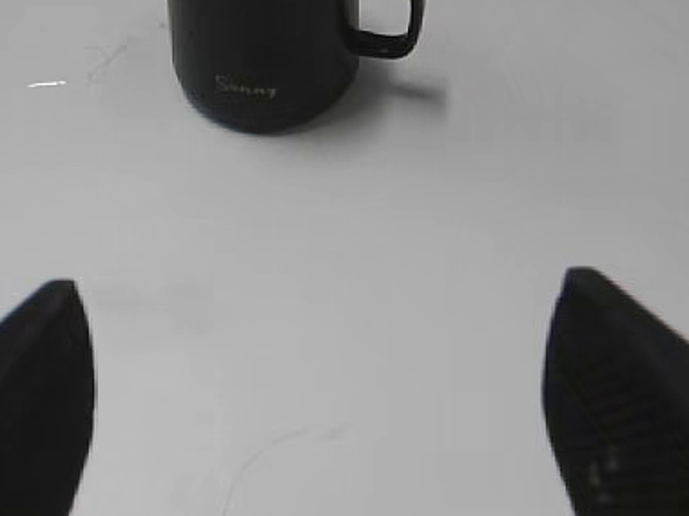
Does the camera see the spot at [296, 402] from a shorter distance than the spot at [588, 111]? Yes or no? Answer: yes
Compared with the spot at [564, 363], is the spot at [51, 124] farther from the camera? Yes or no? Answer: yes
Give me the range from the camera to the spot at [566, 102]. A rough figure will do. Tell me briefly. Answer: Somewhere near 42cm.
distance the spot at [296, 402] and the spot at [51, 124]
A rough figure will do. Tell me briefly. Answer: Best guess: 18cm.
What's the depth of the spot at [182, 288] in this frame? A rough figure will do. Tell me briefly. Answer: Somewhere near 36cm.
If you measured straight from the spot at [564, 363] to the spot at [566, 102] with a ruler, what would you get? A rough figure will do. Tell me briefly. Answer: Just about 32cm.
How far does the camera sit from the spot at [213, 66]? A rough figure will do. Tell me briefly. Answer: Approximately 37cm.
